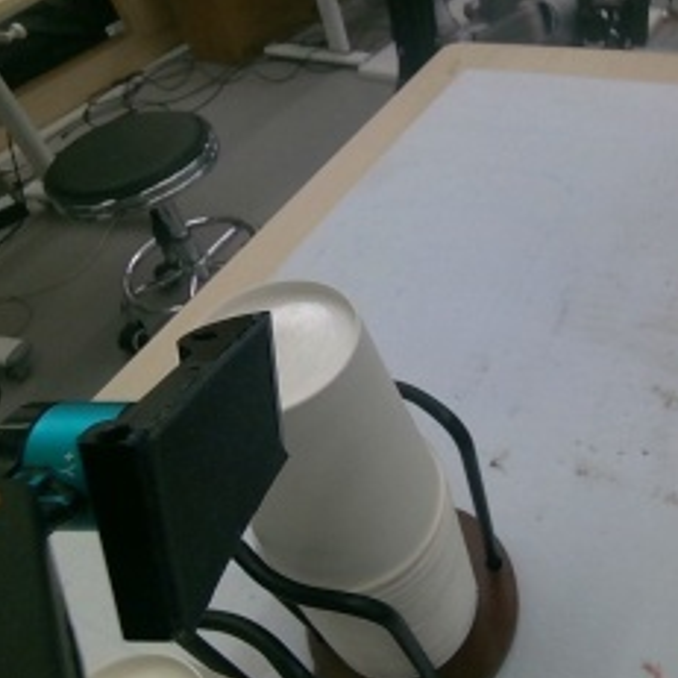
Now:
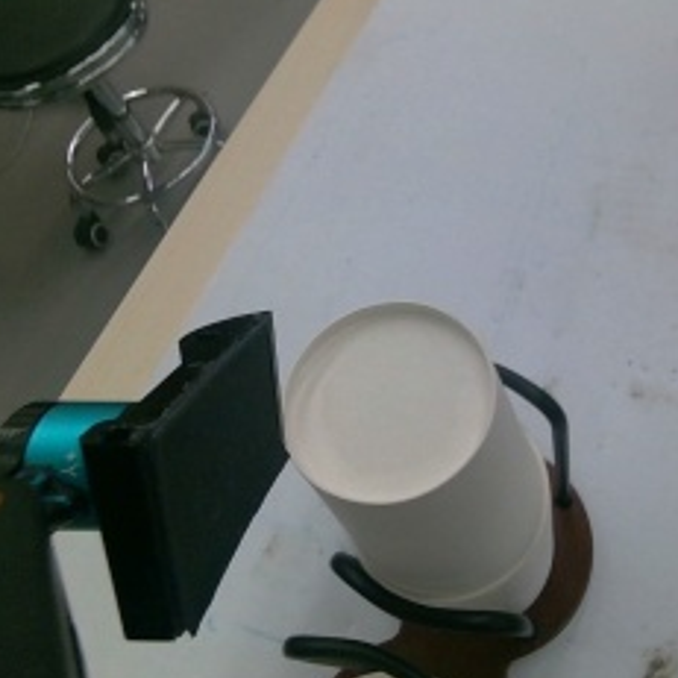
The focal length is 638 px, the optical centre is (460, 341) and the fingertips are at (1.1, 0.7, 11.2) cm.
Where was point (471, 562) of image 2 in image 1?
[361, 550]
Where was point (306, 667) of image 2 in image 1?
out of view
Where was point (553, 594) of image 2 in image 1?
[470, 657]
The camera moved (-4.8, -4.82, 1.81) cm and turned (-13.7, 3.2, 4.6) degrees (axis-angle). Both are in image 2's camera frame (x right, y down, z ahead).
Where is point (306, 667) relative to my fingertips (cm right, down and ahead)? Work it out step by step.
Same point in image 1: out of view, so can't triangulate
Estimated depth ≈ 30.8 cm
Right of the camera ≈ -7.5 cm
Down from the camera ≈ 15.9 cm
From the fingertips = (right, down, depth) - fingertips = (-7.5, 15.9, 30.8) - (1.1, 0.7, 11.2) = (-8.6, 15.2, 19.6) cm
Between the fingers? no
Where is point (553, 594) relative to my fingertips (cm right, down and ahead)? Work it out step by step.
Same point in image 1: (470, 657)
Lens distortion: small
Without the rotation = (470, 657) rotated by (13.7, -3.2, -4.6) degrees = (452, 484)
Shift in y = 484 - 594 = -110 px
Pixels from centre = 484 - 341 = 143 px
Depth = (focal length * move down - pixels from centre * move ahead) / shift = (638 * (-4.82) - 143 * 1.81) / (-110) = (-3075.16 - 258.83) / (-110) = -3333.99 / (-110) = 30.3 cm
Right of the camera = (x - centre x) * depth / focal length = (553 - 460) * 30.3 / 638 = 4.4 cm
Down from the camera = (y - centre y) * depth / focal length = (594 - 341) * 30.3 / 638 = 12.0 cm
From the fingertips = (right, down, depth) - fingertips = (4.4, 12.0, 30.3) - (1.1, 0.7, 11.2) = (3.3, 11.3, 19.1) cm
Between the fingers? no
